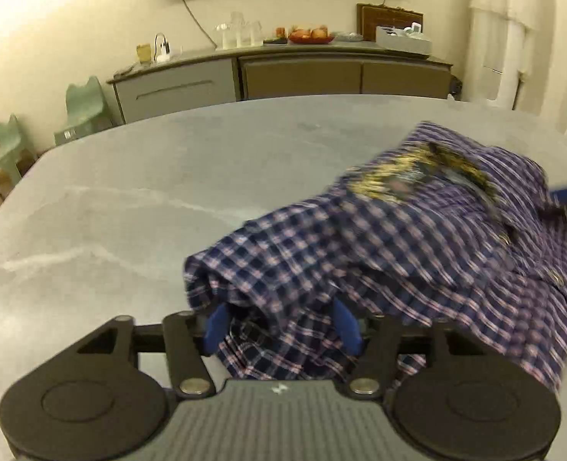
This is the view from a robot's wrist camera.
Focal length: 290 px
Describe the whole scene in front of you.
Your two-fingered gripper is at the bottom of the view, over a smooth table with a rumpled, dark checked piece of fabric that has a yellow patch on it. Behind the table, a sideboard stands against a pale wall, holding glassware, a bowl of round orange items and other things. A couple of chairs are visible at the left.
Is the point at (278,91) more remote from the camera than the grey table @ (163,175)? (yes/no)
Yes
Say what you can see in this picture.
A crumpled checked cloth item lies on a table in front of your gripper, with a sideboard against the wall behind.
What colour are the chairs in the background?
Pale green
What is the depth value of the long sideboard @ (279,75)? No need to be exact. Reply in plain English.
The camera's distance to the long sideboard @ (279,75) comes out to 115 centimetres.
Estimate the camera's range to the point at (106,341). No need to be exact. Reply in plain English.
The picture puts the point at (106,341) at a depth of 7 centimetres.
